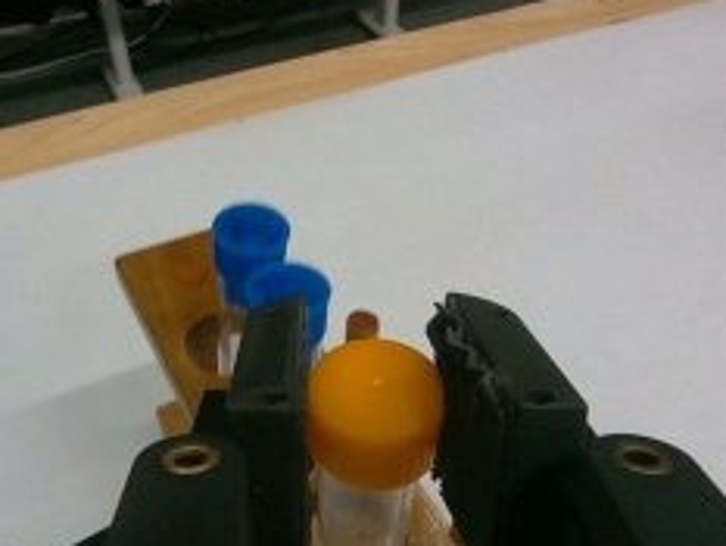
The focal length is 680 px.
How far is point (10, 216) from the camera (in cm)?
34.7
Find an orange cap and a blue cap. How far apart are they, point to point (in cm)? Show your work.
Orange cap: at (372, 385), depth ~ 8.7 cm
Blue cap: at (250, 229), depth ~ 14.2 cm
Difference across the image ~ 3.5 cm
Depth difference = 14.2 - 8.7 = 5.5 cm
Straight-line distance = sqrt(difference across the image**2 + depth difference**2) = sqrt(3.5**2 + 5.5**2) = 6.5 cm
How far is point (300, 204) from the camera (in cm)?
35.2
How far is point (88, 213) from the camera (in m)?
0.348
